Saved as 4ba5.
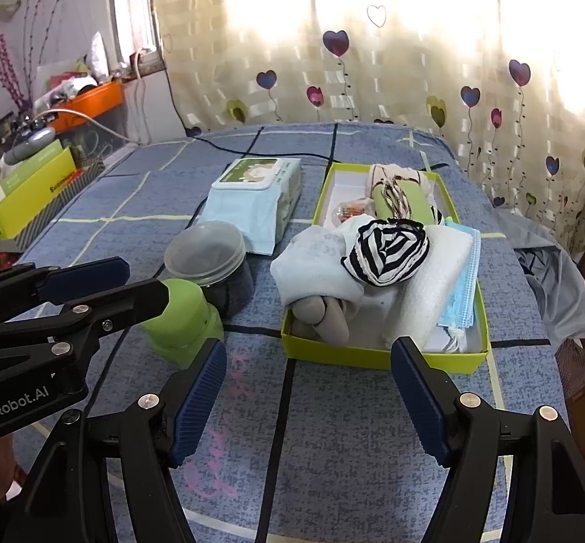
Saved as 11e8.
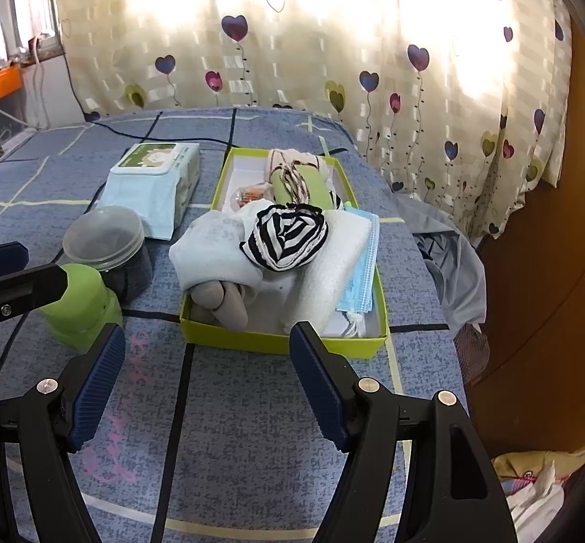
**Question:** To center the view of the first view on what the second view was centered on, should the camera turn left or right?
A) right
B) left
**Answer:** A) right

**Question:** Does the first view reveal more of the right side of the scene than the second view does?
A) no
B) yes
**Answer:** A) no

